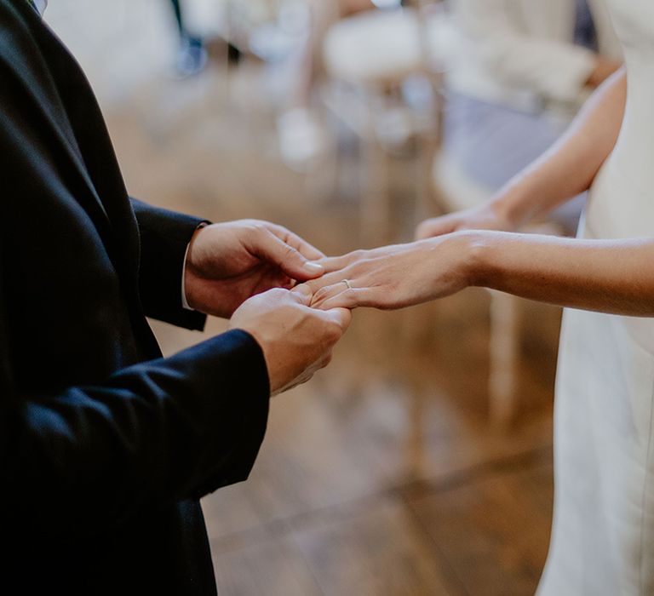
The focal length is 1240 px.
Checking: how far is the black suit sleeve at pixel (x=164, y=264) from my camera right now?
111.0 centimeters
